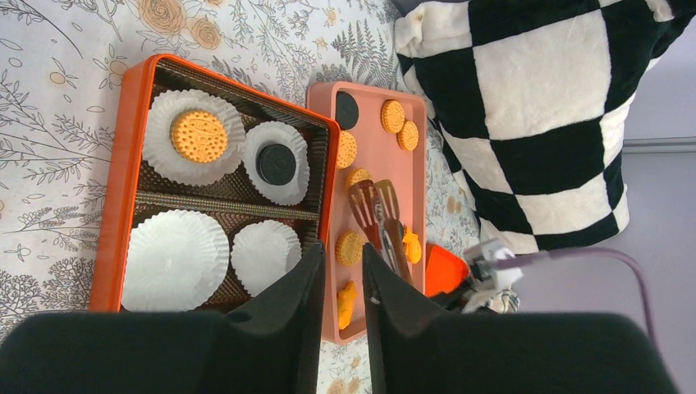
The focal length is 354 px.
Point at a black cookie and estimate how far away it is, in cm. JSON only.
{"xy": [276, 164], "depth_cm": 38.3}
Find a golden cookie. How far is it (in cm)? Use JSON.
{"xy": [198, 136], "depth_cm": 31.7}
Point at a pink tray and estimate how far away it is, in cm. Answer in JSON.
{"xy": [385, 164], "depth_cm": 53.7}
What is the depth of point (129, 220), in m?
0.243
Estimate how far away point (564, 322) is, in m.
0.033
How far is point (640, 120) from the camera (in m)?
0.813
